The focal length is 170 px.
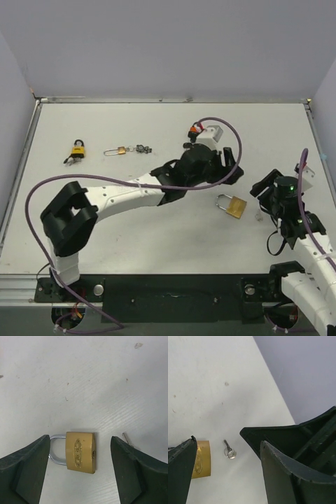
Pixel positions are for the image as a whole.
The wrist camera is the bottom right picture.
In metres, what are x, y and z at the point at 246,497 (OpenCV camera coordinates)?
(-0.013, 0.171, 0.362)

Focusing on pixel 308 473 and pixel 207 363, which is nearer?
pixel 308 473

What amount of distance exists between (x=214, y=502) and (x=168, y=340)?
331 millimetres

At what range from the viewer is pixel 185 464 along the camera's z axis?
0.113 metres

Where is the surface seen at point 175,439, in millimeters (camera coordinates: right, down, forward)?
(-137, 36, 284)

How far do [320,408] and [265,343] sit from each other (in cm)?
26.6

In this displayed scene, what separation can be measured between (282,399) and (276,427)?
0.333m

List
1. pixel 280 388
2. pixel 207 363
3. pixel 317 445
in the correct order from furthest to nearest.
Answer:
pixel 280 388 > pixel 207 363 > pixel 317 445

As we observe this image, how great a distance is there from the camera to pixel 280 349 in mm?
524

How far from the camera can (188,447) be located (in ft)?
0.397

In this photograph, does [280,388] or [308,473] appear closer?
[308,473]

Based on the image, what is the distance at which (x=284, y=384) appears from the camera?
1.856 feet

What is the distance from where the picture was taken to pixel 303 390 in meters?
0.543

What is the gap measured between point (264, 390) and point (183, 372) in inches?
9.35

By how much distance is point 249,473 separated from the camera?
38.2 cm

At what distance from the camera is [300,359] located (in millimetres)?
506

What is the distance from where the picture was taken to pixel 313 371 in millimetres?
502
